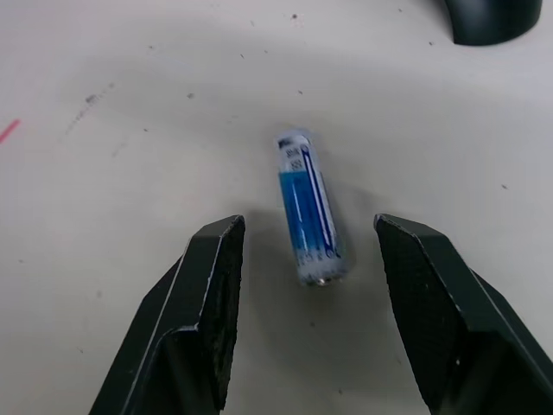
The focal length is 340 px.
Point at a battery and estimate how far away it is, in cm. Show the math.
Position in the image: (308, 207)
Endpoints: (286, 213), (328, 203)
Span in the image = √((328 - 286)² + (213 - 203)²) = 43 px
Physical span ≈ 1.4 cm
Depth = focal length · physical span / span in the image = 340 · 1.4 / 43 = 11.1 cm
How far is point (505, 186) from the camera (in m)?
0.110
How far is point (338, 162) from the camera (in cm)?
11.6
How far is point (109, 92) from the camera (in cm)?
13.6
